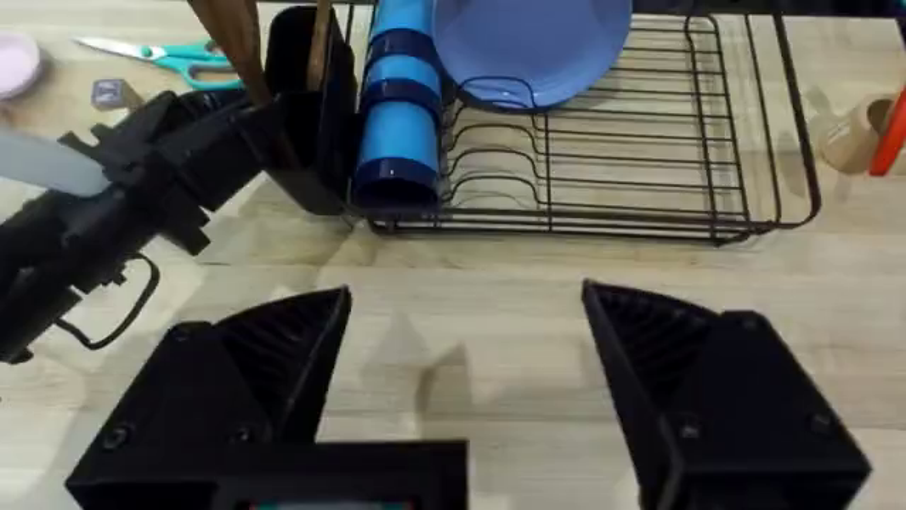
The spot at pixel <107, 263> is 19.1cm above the table.
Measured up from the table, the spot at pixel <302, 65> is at 8.4cm.
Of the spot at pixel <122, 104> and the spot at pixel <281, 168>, the spot at pixel <122, 104> is lower.
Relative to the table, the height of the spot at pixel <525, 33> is 8.4cm.
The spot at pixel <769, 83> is 0.0cm above the table.
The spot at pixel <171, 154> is 20.8cm above the table.
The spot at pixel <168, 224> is 18.9cm above the table.
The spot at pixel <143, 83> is 0.0cm above the table.
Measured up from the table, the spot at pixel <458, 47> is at 7.4cm.
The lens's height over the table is 47.5cm.
